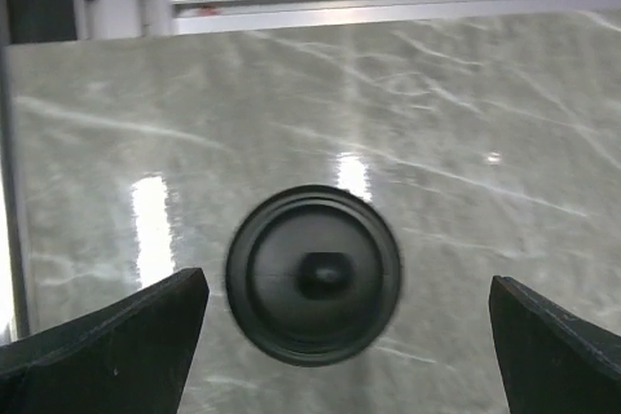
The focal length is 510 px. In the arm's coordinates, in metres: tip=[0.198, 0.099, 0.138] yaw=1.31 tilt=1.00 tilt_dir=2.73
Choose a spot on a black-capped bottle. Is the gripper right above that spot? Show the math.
Black-capped bottle: at (313, 274)
Going straight down, the gripper lands at: (346, 284)
Gap right in the image ≈ -0.009 m
Gap up in the image ≈ 0.003 m
Image right, in the arm's axes = (cos(yaw), sin(yaw)) = (cos(1.31), sin(1.31)) = (0.258, 0.966)
Image up, in the arm's axes = (-sin(yaw), cos(yaw)) = (-0.966, 0.258)
Move = gap right · image right + gap up · image up = -0.009 · (0.258, 0.966) + 0.003 · (-0.966, 0.258) = (-0.005, -0.008) m
Goal = tip + move = (0.198, 0.099) + (-0.005, -0.008) = (0.193, 0.091) m
Length of the move = √((-0.005)² + (-0.008)²) = 0.009 m
Lined up (within 0.02 m)? 0.009 < 0.02, so yes
